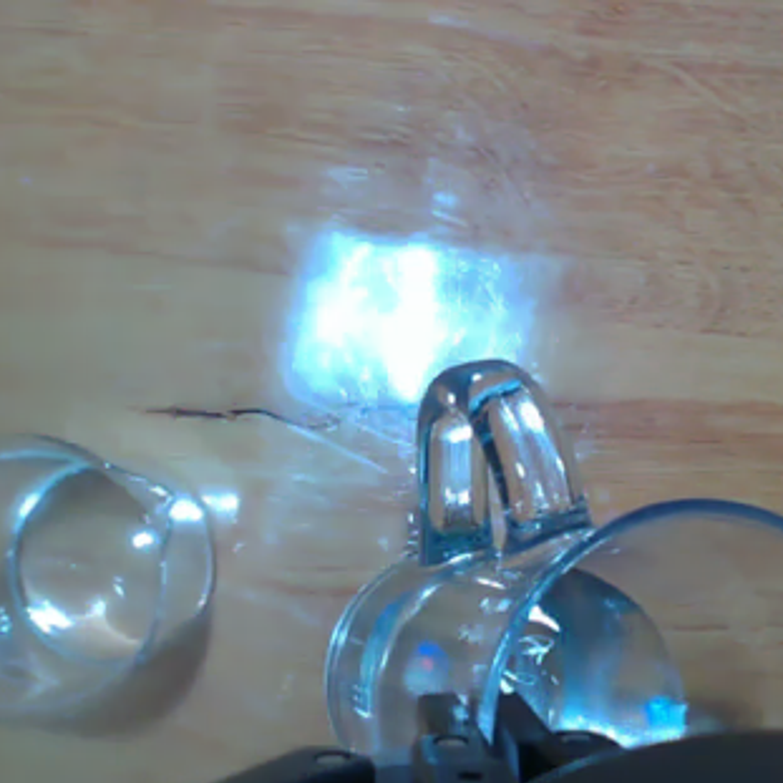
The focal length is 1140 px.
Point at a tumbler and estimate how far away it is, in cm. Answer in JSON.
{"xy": [46, 585], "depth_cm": 45.4}
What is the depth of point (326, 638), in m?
0.442
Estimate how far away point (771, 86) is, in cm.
42.8
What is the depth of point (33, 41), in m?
0.459
